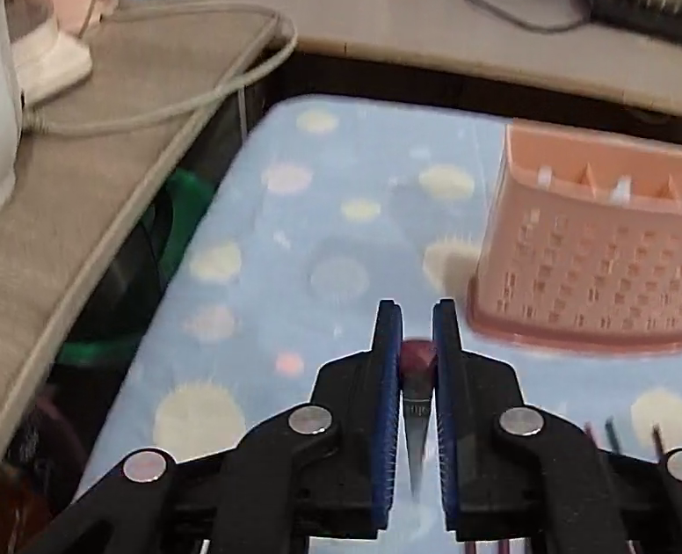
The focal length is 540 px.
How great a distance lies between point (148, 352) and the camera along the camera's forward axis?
377 millimetres

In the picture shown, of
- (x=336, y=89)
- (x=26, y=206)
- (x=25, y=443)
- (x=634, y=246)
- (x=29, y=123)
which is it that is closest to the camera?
(x=634, y=246)

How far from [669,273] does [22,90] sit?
1.864 ft

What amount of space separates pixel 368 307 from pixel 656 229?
0.695ft

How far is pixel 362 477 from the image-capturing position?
0.074 metres

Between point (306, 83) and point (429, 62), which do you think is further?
point (306, 83)

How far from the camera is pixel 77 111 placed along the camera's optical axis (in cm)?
45.8

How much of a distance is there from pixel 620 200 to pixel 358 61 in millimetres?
480

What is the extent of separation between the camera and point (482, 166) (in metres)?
0.522

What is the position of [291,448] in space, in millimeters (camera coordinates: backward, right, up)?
(-75, -8, -25)

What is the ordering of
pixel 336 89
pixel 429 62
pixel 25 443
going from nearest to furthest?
1. pixel 25 443
2. pixel 429 62
3. pixel 336 89

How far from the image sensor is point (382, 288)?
1.373ft

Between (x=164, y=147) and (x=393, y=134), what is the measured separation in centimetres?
24.6

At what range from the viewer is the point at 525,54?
0.625 m

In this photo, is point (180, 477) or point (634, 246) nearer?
point (180, 477)

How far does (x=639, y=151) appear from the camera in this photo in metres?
0.311

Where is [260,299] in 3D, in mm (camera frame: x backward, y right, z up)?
(-409, -61, -18)

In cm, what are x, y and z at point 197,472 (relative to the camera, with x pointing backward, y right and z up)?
(-7.6, -2.2, -3.0)

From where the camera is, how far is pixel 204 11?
0.609m

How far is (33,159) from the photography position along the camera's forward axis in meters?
0.412

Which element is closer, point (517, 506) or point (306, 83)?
point (517, 506)

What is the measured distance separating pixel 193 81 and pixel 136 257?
255mm

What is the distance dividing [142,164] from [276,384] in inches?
8.04
